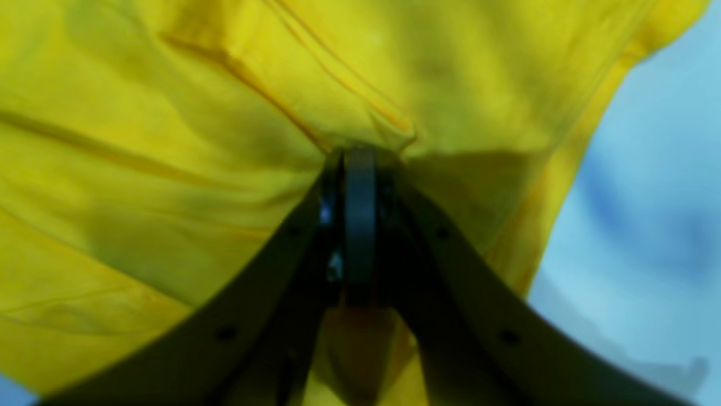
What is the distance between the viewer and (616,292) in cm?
10.9

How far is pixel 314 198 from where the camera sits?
95 millimetres

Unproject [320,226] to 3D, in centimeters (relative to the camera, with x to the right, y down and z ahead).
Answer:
(-1.0, 0.6, 8.6)

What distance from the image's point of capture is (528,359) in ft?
0.172

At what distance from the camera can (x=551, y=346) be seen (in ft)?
0.180

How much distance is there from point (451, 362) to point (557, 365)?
0.021 metres

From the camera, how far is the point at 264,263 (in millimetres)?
75

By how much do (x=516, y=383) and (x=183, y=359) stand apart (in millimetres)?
47

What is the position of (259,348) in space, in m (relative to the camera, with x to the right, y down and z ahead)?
(-0.016, 0.023, 0.056)

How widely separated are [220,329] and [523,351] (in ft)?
0.157

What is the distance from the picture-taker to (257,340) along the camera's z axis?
0.186ft

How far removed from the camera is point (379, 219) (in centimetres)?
9.4

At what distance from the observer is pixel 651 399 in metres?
0.046

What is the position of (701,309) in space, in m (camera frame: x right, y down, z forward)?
(0.103, 0.032, 0.105)

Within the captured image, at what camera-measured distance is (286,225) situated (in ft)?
0.285
